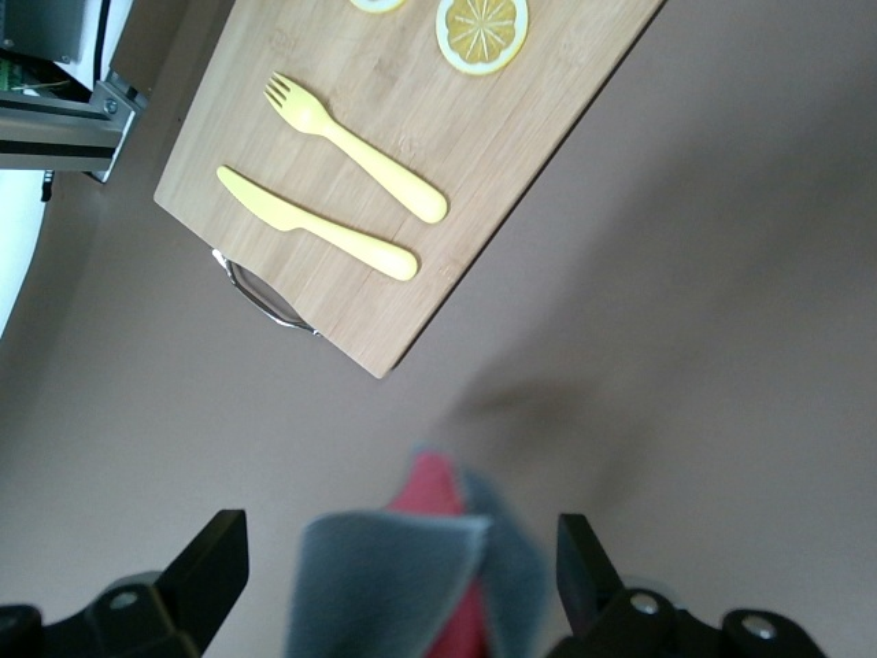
Prompt: Would you say the wooden cutting board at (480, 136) is less than 200 mm from the gripper's fingertips?
Response: no

